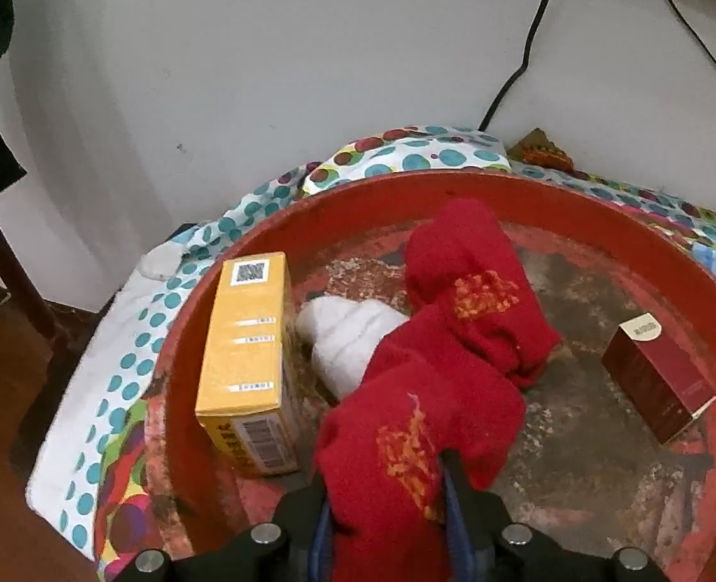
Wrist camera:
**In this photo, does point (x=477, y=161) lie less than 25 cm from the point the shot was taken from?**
No.

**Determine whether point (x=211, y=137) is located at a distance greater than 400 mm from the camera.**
Yes.

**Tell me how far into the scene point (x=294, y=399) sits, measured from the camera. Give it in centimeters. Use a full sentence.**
Measured from the camera, point (x=294, y=399) is 14.9 cm away.

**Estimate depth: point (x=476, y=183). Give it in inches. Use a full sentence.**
Along the camera's viewing axis, point (x=476, y=183) is 10.9 in out.

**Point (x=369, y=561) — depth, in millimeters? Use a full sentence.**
Looking through the camera, point (x=369, y=561) is about 83 mm away.

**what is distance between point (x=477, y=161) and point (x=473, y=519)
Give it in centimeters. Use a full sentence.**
Point (x=477, y=161) and point (x=473, y=519) are 31.9 cm apart.

